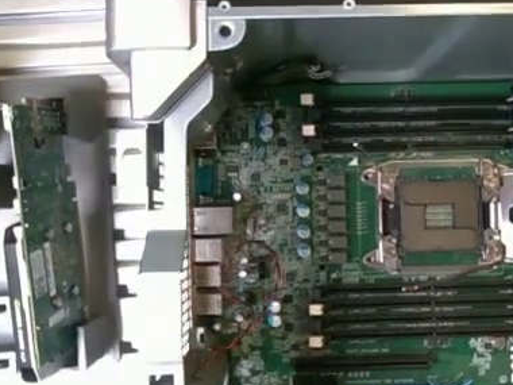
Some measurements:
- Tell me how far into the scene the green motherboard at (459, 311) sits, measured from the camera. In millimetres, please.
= 355
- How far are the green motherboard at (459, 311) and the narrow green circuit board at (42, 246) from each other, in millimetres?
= 268
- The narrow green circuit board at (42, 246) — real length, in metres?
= 0.157
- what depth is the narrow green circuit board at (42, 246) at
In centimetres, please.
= 30.7
